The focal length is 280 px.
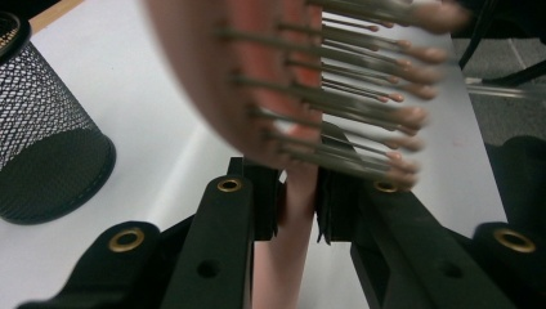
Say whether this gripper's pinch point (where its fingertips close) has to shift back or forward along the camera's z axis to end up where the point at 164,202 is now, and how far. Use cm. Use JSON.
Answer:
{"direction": "forward", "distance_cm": 7.1}

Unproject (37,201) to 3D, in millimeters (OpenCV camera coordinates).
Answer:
(-151, 31, 179)

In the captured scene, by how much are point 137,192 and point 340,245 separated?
0.137 meters

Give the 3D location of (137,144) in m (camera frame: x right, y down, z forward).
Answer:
(-0.106, -0.007, 0.219)

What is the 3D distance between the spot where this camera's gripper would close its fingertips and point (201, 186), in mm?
98

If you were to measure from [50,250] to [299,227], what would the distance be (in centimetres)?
16.7

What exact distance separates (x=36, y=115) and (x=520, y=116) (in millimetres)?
1538

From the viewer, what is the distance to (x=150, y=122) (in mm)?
234

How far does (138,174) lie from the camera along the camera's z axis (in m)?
0.199

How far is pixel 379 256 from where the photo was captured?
0.227 ft

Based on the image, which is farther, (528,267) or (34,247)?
(34,247)

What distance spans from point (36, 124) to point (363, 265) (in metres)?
0.197

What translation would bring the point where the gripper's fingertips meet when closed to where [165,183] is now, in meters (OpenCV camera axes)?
(-0.084, 0.014, 0.080)

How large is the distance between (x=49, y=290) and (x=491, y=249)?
200 mm

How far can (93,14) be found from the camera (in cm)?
38.4

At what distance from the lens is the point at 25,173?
7.01 inches

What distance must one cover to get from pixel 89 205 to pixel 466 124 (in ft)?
0.911

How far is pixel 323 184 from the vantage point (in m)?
0.082

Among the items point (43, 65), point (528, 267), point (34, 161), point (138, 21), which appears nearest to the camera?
point (528, 267)

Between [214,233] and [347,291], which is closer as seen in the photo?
[214,233]

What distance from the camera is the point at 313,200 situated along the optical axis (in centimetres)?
8.7

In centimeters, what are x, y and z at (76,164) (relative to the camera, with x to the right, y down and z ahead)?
(-13.3, 0.7, 18.9)

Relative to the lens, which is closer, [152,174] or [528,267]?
[528,267]

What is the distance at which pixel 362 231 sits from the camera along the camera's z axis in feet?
0.247

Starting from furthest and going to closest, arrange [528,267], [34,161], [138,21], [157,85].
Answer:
1. [138,21]
2. [157,85]
3. [34,161]
4. [528,267]

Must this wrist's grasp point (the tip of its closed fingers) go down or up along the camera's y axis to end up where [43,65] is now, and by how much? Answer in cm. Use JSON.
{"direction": "up", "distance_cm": 5.8}

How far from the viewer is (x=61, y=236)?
0.565 feet
